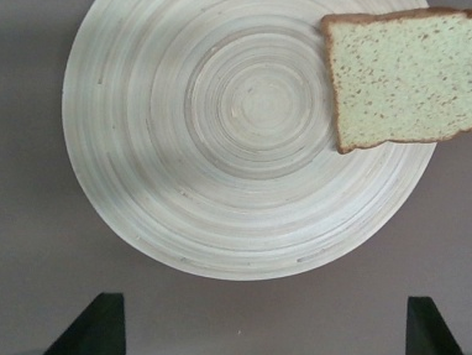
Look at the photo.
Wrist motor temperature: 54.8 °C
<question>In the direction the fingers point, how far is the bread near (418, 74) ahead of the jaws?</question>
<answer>22.2 cm.</answer>
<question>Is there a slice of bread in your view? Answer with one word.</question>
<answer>Yes</answer>
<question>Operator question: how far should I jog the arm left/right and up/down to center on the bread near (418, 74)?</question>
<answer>10.5 cm to the right / 8.2 cm up.</answer>
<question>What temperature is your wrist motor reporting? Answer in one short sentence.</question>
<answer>My wrist motor is reporting 54.8 °C.</answer>
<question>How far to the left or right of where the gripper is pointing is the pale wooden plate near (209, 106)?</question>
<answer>6.1 cm to the left.</answer>
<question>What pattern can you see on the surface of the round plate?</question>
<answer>It has a pattern of concentric rings.</answer>
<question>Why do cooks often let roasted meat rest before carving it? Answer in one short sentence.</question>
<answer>Resting helps the meat keep more of its juices when it is cut.</answer>
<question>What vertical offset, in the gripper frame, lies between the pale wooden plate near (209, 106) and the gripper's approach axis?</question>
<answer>5.6 cm up.</answer>
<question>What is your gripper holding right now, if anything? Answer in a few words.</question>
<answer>Nothing at all</answer>
